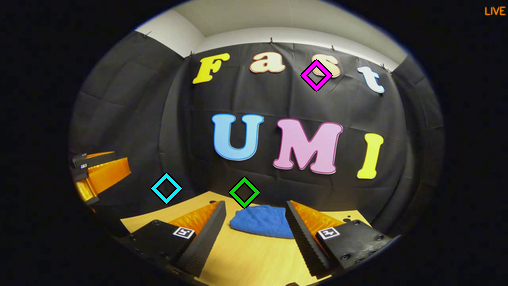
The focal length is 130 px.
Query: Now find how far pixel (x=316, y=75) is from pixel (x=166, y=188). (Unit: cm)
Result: About 139.8 cm apart.
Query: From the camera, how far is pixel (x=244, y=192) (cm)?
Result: Roughly 76.8 cm.
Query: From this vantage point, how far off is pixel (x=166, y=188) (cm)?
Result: Approximately 80.8 cm.
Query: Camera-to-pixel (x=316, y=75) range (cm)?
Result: About 56.6 cm.
